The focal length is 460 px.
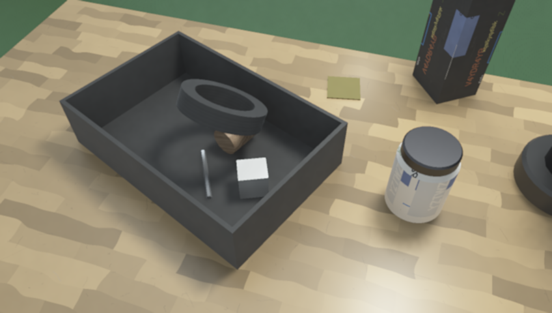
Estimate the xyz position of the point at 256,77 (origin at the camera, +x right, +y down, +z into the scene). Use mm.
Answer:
(-25, -104, 611)

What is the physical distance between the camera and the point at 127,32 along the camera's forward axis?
2.646 feet

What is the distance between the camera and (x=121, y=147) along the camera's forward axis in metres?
0.53

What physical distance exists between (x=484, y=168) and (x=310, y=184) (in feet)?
0.77

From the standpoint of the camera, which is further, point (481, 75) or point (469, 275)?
point (481, 75)

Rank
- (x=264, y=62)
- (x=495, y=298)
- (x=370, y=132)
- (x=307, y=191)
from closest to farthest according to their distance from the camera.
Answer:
(x=495, y=298) → (x=307, y=191) → (x=370, y=132) → (x=264, y=62)

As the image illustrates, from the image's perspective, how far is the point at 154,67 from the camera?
0.67m

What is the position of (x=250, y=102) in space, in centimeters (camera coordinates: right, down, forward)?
(-3.2, -6.8, 58.4)

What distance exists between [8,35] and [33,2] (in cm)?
30.1

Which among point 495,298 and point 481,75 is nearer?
point 495,298

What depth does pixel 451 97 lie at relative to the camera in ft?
2.23

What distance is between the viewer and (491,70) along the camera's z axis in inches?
79.96

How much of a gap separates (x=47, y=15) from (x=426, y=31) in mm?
2226

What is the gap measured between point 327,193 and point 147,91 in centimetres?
31.0

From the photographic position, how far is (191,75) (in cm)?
72.1

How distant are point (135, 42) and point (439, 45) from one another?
1.613 feet

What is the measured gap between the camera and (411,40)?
2.18 metres

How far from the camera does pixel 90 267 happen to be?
1.672 ft

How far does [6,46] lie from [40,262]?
2.02 m

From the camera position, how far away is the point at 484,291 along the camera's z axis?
19.26 inches

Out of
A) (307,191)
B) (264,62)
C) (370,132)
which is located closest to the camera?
(307,191)

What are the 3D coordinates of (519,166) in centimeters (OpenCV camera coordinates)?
(30.2, 1.3, 57.2)

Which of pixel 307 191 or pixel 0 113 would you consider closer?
pixel 307 191
